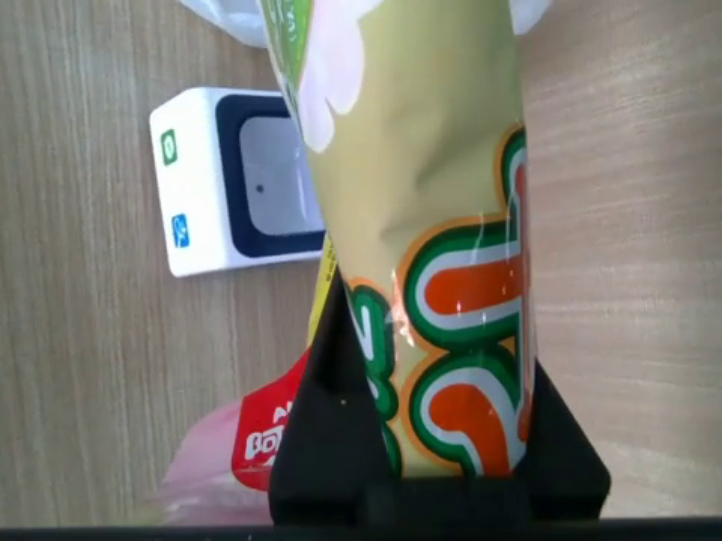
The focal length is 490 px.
Straight-line distance, the spot at [134, 68] to the spot at [167, 307] (centimetres)? 13.7
From the camera, how far is the spot at [206, 182] (centimetres)? 24.5
distance camera the spot at [212, 302]
[centimetres] 29.8
Taking depth into account, what's the distance between the spot at [208, 474] and the spot at [212, 302] (centimetres)? 20.7
Taking depth into account, what's the distance between the spot at [54, 226] and the spot at [206, 182] (centimetres)? 8.2
Which object, the spot at [167, 307] or the spot at [208, 474], has more distance to the camera? spot at [167, 307]
